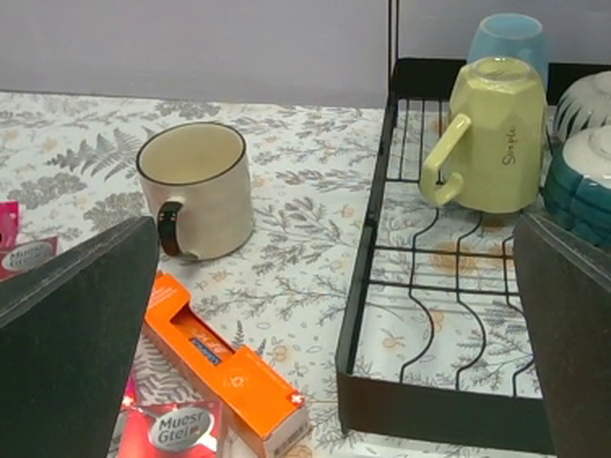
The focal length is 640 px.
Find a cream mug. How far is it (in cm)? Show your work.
Pixel: (177, 168)
Opposite edges: (188, 125), (202, 259)
Size in pixels = sqrt((202 - 188)^2 + (259 - 125)^2) = 135 px
True size: about 11.6 cm
Distance from the camera = focal length * true size / size in pixels = 640 * 11.6 / 135 = 55.0 cm
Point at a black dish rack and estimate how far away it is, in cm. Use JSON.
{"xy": [480, 401], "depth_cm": 34.5}
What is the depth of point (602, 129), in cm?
51.9
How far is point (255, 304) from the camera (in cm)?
49.6
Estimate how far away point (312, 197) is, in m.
0.603
